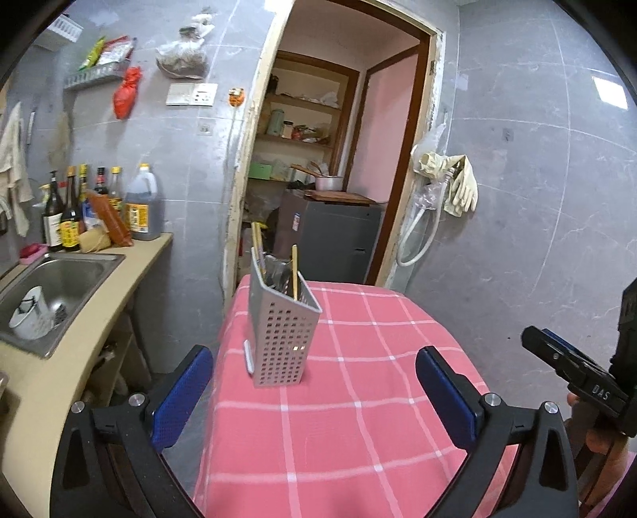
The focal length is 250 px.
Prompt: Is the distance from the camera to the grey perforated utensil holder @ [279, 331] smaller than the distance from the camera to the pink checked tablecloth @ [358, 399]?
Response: Yes

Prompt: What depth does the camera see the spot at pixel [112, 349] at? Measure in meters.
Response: 0.621 m

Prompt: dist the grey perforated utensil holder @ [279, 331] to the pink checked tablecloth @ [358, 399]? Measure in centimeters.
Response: 16.5 cm

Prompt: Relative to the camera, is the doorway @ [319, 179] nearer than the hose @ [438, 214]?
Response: No

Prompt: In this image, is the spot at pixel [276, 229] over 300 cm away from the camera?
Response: No

